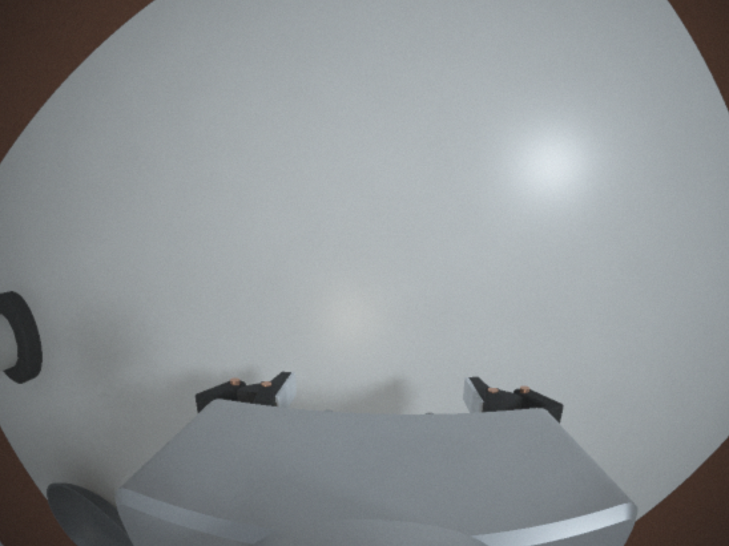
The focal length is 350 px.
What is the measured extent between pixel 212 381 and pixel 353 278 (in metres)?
0.122

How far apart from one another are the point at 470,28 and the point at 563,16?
8.2 centimetres

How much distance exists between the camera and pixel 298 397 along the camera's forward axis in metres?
0.216

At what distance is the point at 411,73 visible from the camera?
0.191 meters

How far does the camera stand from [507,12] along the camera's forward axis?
182 mm

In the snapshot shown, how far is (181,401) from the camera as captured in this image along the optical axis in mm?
221

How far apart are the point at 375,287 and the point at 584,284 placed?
140 millimetres

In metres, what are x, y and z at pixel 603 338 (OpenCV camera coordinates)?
(0.168, 0.048, 0.205)

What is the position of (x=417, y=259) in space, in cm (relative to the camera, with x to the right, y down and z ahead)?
(3.1, -0.8, 20.4)

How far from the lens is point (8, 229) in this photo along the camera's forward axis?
0.703ft

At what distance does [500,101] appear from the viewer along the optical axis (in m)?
0.191

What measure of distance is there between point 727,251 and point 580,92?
207mm

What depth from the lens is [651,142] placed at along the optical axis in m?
0.187

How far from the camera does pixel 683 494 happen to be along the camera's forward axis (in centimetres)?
94.2
